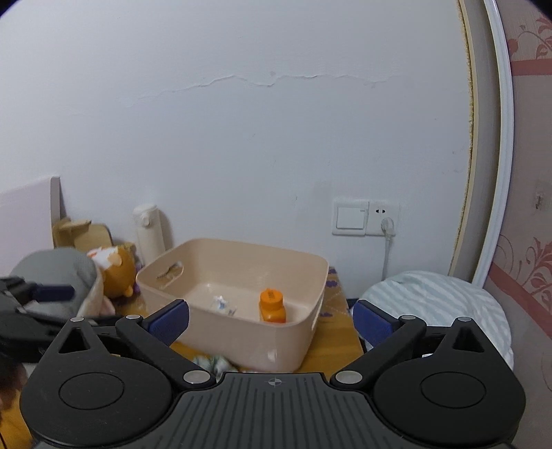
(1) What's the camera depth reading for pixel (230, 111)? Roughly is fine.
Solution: 52cm
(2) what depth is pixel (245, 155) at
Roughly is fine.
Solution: 56cm
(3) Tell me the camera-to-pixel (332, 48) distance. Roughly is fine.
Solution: 45cm
